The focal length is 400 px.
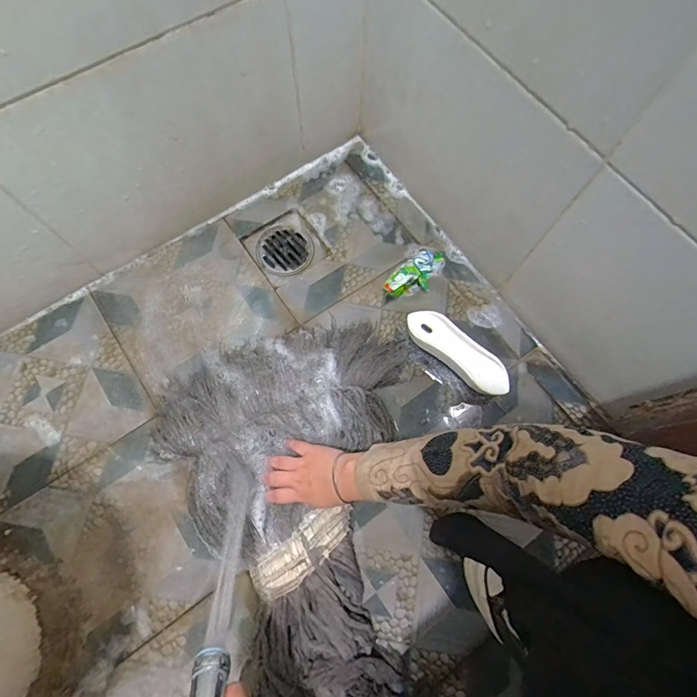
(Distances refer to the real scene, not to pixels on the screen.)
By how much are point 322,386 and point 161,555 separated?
314mm

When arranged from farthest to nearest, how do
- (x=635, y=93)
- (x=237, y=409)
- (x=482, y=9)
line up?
(x=237, y=409) > (x=482, y=9) > (x=635, y=93)

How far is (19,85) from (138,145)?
0.442 ft

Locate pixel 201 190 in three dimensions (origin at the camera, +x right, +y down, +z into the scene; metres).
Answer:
(-0.236, -0.254, 0.646)

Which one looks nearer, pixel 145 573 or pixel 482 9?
pixel 482 9

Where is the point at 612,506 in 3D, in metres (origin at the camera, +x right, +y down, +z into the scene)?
(0.163, 0.097, 0.248)

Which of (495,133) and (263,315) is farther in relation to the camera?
(263,315)

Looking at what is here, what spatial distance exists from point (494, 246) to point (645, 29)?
0.321 metres

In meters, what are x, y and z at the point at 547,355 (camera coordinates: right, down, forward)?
(0.314, 0.011, 0.635)

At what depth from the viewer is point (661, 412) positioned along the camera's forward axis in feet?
1.361

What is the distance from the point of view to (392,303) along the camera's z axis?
66.6 centimetres

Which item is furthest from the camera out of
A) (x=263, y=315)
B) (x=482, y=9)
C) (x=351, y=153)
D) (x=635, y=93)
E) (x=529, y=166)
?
(x=351, y=153)

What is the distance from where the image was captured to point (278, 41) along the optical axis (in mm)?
523

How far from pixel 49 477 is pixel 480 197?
2.414 ft

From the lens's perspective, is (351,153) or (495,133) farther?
(351,153)

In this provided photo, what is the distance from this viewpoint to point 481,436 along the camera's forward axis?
1.222ft

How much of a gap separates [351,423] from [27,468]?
0.465m

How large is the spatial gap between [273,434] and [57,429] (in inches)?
12.74

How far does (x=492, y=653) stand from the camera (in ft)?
1.681

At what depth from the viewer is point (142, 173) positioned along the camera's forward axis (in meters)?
0.556

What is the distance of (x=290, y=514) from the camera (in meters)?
0.536

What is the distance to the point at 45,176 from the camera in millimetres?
483

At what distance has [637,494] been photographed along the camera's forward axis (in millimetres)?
238
